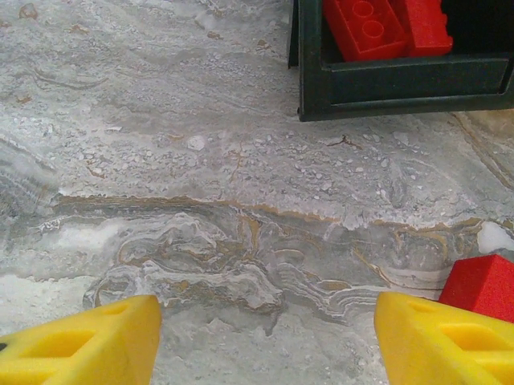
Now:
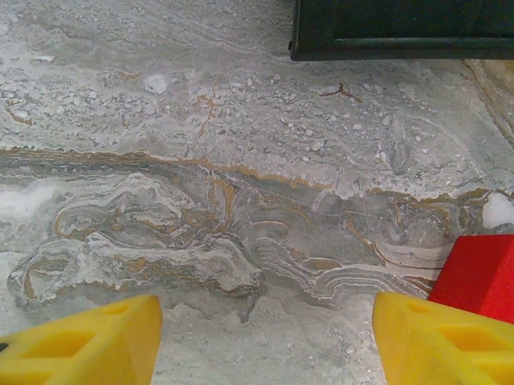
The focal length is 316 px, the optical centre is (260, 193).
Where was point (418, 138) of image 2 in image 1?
[413, 176]
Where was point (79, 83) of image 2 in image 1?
[139, 145]
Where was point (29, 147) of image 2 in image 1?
[101, 195]
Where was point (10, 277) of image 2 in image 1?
[85, 295]
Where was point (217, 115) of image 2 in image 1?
[243, 165]
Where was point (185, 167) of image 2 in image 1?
[219, 207]
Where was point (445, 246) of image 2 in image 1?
[444, 269]
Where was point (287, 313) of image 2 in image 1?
[305, 328]
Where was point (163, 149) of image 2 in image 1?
[202, 193]
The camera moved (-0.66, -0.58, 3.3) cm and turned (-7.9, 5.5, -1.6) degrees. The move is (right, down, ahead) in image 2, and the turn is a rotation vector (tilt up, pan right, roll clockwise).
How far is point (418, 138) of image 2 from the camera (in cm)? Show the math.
Match in image 1: (413, 176)
Lens distortion: small
Without the rotation = (413, 176) rotated by (7.9, -5.5, 1.6) degrees = (380, 137)
Shift in x = 380 - 418 = -38 px
Pixels from centre = 380 - 260 = 120 px
Depth = (focal length × move right - pixels from centre × move ahead) / shift = (316 × (-0.66) - 120 × 3.3) / (-38) = (-208.56 - 396) / (-38) = -604.56 / (-38) = 15.9 cm
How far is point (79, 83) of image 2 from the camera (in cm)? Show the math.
Match in image 1: (139, 145)
Lens distortion: small
Without the rotation = (139, 145) rotated by (7.9, -5.5, 1.6) degrees = (100, 92)
Shift in x = 100 - 79 = 21 px
Pixels from centre = 100 - 260 = -160 px
Depth = (focal length × move right - pixels from centre × move ahead) / shift = (316 × (-0.66) - (-160) × 3.3) / 21 = (-208.56 - (-528)) / 21 = 319.44 / 21 = 15.2 cm
